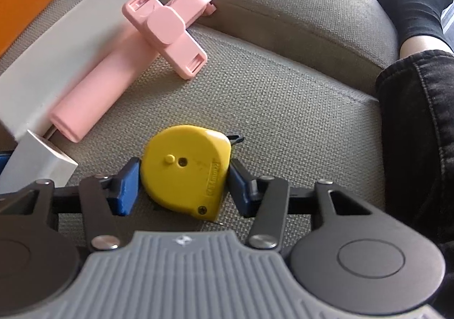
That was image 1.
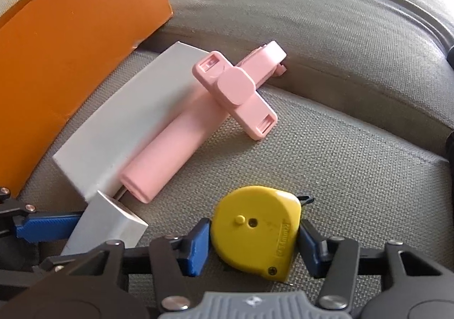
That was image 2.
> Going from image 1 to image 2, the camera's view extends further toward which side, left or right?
left
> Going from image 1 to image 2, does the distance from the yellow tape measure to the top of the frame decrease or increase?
increase
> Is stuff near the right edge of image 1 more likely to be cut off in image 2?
yes
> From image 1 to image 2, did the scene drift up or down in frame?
down
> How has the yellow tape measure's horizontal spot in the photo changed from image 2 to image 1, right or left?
left
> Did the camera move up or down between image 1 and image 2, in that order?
up
